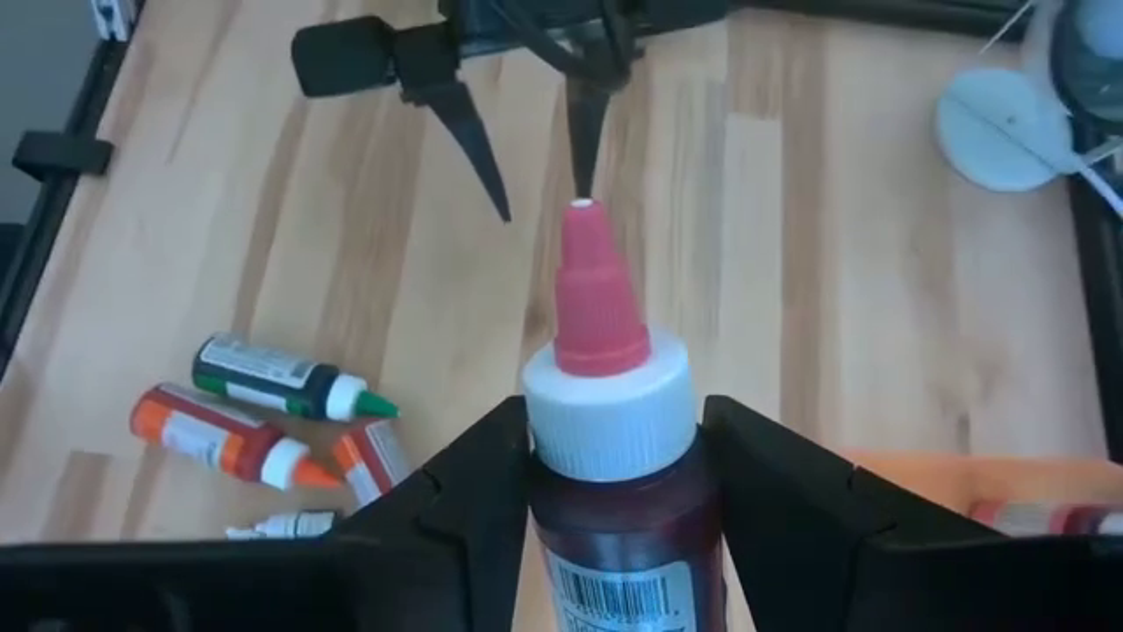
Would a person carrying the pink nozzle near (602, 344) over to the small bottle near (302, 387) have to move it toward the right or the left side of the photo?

left

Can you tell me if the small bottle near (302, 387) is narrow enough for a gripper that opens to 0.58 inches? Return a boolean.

false

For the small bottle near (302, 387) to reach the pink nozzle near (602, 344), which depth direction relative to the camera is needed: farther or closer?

closer

